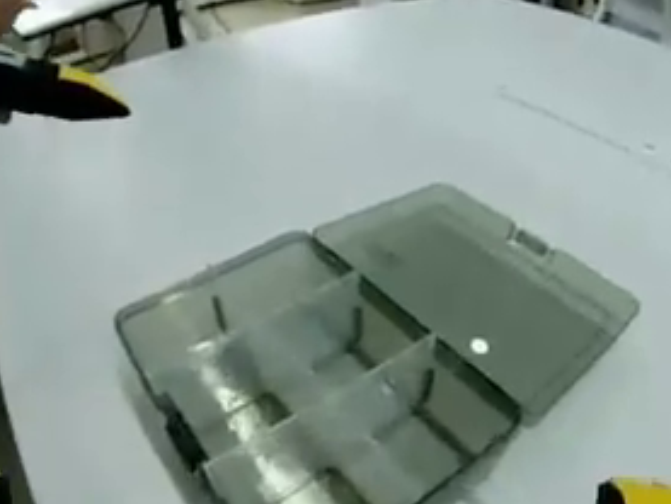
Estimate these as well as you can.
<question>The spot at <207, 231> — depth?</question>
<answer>364 mm</answer>
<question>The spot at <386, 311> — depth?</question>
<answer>246 mm</answer>
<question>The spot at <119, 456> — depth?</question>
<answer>220 mm</answer>
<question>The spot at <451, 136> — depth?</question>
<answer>471 mm</answer>
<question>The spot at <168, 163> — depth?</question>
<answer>453 mm</answer>
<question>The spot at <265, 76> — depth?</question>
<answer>628 mm</answer>
